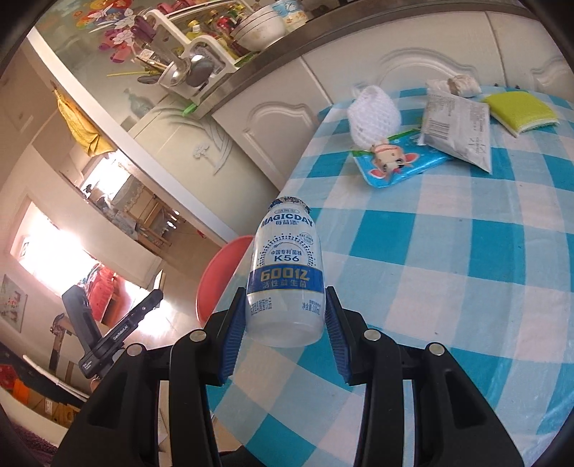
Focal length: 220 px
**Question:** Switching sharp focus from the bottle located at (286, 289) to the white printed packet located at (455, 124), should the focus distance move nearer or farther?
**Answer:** farther

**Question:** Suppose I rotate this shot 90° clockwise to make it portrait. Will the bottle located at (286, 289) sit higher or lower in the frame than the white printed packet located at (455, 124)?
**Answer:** higher

